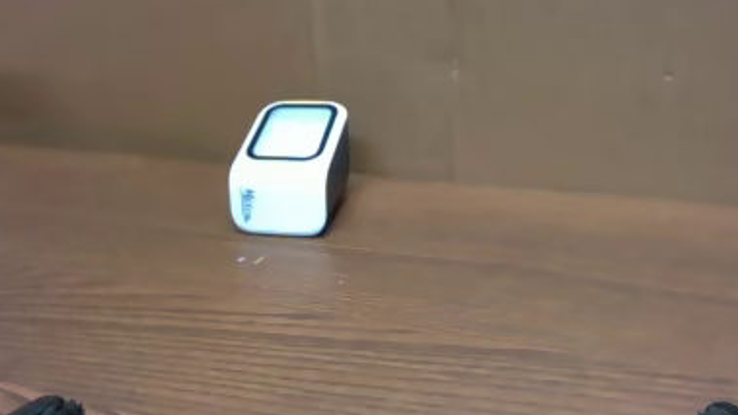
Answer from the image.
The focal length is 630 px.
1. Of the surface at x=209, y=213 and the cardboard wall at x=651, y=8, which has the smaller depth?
cardboard wall at x=651, y=8
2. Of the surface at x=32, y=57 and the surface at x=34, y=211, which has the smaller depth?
surface at x=34, y=211
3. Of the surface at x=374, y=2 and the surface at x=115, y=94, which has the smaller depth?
surface at x=374, y=2
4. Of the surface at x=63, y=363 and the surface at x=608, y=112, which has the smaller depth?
surface at x=63, y=363
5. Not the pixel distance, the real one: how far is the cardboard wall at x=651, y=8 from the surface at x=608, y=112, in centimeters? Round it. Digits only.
10
